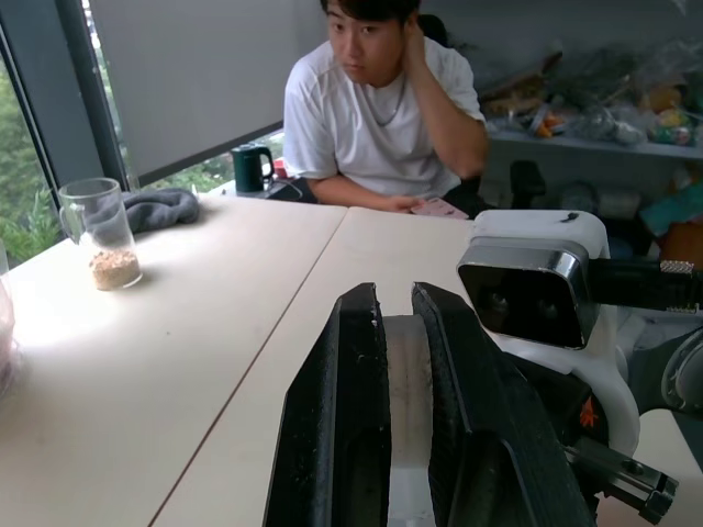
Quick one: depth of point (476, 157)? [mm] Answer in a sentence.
In camera coordinates, point (476, 157) has a depth of 941 millimetres.
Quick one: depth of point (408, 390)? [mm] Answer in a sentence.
In camera coordinates, point (408, 390) has a depth of 76 millimetres.
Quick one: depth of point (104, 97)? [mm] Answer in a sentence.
In camera coordinates, point (104, 97) has a depth of 934 millimetres.
